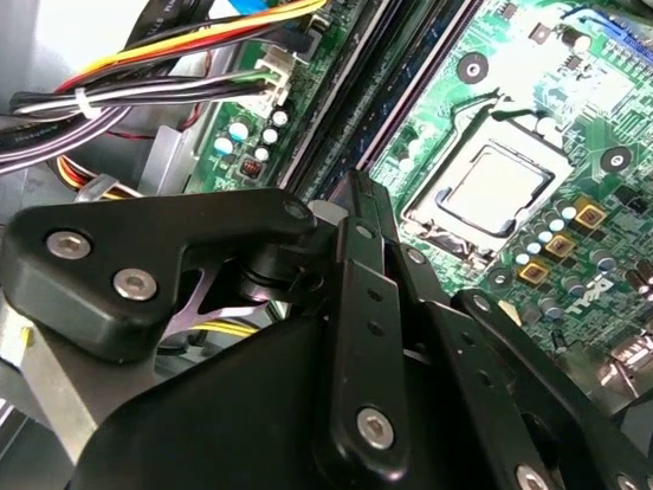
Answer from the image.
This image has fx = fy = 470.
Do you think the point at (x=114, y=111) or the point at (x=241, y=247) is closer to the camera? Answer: point at (x=241, y=247)
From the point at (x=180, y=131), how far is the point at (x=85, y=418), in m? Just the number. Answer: 0.167
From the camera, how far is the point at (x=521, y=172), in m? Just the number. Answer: 0.197
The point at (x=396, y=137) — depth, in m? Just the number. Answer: 0.197
